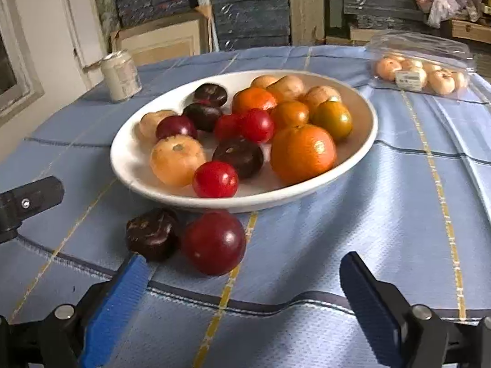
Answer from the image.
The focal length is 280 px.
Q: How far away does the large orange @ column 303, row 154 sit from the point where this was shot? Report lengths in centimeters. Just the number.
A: 18.4
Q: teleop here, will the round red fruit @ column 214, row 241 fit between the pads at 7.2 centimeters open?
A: yes
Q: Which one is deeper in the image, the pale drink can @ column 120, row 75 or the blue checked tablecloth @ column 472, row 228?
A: pale drink can
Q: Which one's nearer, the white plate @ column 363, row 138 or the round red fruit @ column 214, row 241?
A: round red fruit
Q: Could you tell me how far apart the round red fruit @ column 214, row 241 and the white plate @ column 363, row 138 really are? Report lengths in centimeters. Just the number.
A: 14.5
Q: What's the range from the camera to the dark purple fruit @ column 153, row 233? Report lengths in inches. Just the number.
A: 7.0
